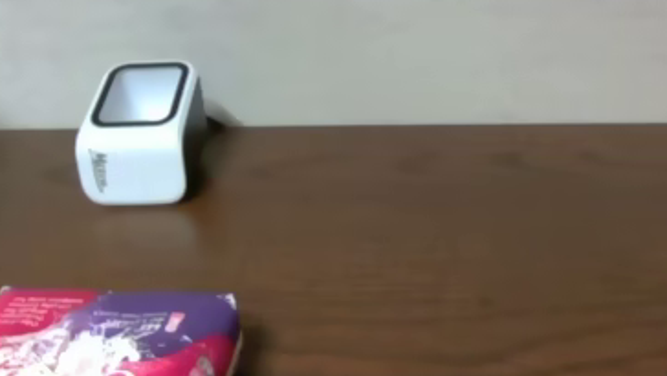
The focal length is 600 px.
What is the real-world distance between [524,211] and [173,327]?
0.944 ft

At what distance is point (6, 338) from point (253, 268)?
166 millimetres

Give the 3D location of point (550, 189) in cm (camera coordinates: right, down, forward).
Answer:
(17.7, 0.2, 47.9)

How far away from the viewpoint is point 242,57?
60.1cm

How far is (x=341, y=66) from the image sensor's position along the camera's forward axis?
23.39 inches

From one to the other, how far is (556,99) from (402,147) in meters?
0.164

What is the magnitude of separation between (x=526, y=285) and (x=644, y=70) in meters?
0.309

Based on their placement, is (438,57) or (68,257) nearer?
(68,257)

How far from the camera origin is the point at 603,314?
34.6 cm

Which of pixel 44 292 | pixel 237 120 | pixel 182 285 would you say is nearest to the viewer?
pixel 44 292

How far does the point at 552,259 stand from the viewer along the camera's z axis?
1.303 ft

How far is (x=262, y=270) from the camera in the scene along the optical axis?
1.337 ft

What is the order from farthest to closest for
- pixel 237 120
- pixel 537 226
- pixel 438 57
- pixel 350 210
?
pixel 237 120 → pixel 438 57 → pixel 350 210 → pixel 537 226

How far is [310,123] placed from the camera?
2.058 ft

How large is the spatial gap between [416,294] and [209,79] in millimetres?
349

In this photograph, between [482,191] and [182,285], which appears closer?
[182,285]

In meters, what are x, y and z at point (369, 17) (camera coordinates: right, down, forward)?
(0.034, -0.161, 0.568)

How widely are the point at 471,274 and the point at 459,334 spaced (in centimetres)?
5.9

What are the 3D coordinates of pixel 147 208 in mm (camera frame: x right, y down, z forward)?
(-152, 17, 492)

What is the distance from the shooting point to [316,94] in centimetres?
61.1

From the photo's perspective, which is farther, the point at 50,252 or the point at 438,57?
the point at 438,57

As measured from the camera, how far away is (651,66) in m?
0.560

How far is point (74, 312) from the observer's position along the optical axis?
0.948ft
